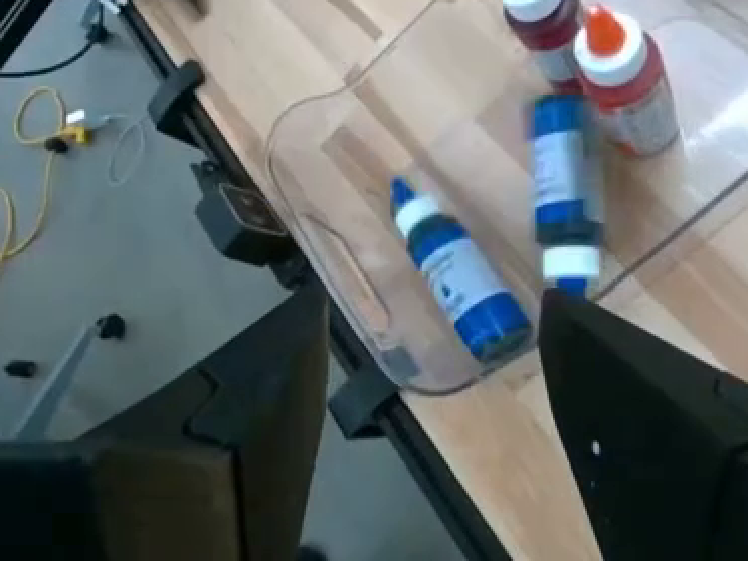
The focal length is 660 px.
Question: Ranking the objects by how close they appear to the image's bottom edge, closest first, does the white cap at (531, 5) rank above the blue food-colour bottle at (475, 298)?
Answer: no

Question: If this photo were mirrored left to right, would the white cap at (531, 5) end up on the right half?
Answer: no

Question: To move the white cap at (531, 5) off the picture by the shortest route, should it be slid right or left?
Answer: right

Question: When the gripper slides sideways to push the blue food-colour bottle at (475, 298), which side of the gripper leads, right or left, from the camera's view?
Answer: right

